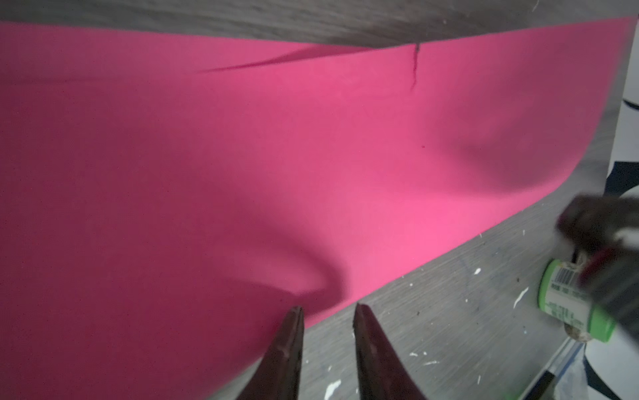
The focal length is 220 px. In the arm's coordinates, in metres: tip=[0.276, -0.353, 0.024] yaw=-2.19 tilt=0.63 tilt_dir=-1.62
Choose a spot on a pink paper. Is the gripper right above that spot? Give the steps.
Pink paper: at (205, 200)
Where the gripper would land: (317, 310)
Offset right in the picture ≈ -0.042 m
Offset up in the picture ≈ 0.051 m
Picture right, in the arm's axes = (cos(yaw), sin(yaw)) = (cos(-2.19), sin(-2.19)) = (-0.580, -0.814)
Picture up, in the arm's axes = (-sin(yaw), cos(yaw)) = (0.814, -0.580)
Move = offset right × picture right + offset up × picture up = -0.042 × (-0.580, -0.814) + 0.051 × (0.814, -0.580) = (0.066, 0.005) m
Target = tip + move = (0.276, -0.353) + (0.066, 0.005) = (0.342, -0.348) m
Distance to move = √(0.066² + 0.005²) = 0.066 m
Lined up (within 0.02 m)? 0.066 ≥ 0.02, so no
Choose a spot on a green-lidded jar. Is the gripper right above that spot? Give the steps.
Green-lidded jar: at (564, 302)
Where the gripper would land: (317, 310)
Offset right in the picture ≈ 0.298 m
Offset up in the picture ≈ -0.086 m (measured in the arm's xy plane; from this camera angle, the point appears above the landing spot)
Picture right, in the arm's axes = (cos(yaw), sin(yaw)) = (cos(-2.19), sin(-2.19)) = (-0.580, -0.814)
Picture up, in the arm's axes = (-sin(yaw), cos(yaw)) = (0.814, -0.580)
Move = offset right × picture right + offset up × picture up = 0.298 × (-0.580, -0.814) + (-0.086) × (0.814, -0.580) = (-0.243, -0.193) m
Target = tip + move = (0.276, -0.353) + (-0.243, -0.193) = (0.033, -0.546) m
Distance to move = √((-0.243)² + (-0.193)²) = 0.310 m
Lined up (within 0.02 m)? 0.310 ≥ 0.02, so no
